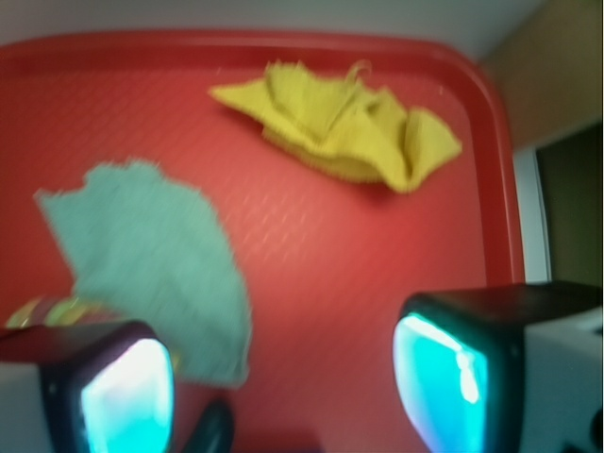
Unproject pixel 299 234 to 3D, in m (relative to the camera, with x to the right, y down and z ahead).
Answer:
(0.008, 0.002, 0.195)

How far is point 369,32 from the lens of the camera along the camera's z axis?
20.1cm

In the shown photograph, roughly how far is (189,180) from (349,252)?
0.361 feet

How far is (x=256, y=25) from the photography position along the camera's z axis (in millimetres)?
195

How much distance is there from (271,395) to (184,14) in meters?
0.239

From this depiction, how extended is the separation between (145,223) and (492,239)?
0.742 feet

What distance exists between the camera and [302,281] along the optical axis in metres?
0.192

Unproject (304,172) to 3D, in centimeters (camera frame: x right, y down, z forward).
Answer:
(1.1, -3.8, 20.0)

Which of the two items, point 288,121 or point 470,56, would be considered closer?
point 288,121

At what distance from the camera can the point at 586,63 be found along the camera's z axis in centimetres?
13.9

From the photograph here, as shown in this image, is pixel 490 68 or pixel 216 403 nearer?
pixel 216 403

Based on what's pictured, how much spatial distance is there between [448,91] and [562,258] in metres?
0.149

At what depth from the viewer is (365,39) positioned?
0.663 feet

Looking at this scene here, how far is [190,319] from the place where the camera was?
0.179 metres

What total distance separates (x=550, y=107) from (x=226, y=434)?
0.261m

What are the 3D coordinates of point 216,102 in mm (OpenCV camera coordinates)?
(-46, -83, 200)

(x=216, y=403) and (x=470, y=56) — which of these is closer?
(x=216, y=403)

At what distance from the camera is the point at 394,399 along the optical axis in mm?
191

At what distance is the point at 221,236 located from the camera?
188 mm

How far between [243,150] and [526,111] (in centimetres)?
18.1

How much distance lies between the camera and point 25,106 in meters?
0.187
